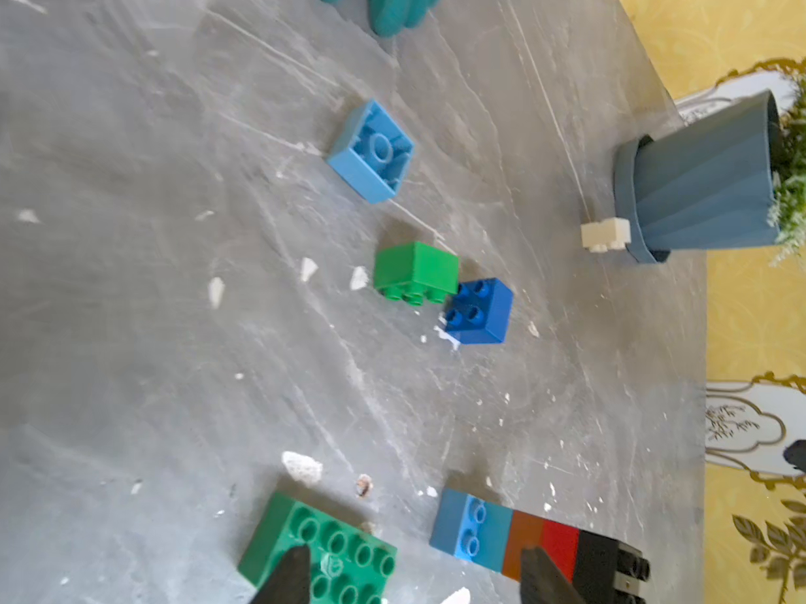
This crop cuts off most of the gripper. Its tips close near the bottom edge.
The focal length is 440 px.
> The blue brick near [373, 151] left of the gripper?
yes
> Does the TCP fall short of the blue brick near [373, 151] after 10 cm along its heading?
yes
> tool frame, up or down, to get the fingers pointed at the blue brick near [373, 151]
up
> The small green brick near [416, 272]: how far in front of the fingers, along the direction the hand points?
about 0.136 m
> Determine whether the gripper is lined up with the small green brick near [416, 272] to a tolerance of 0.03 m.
yes
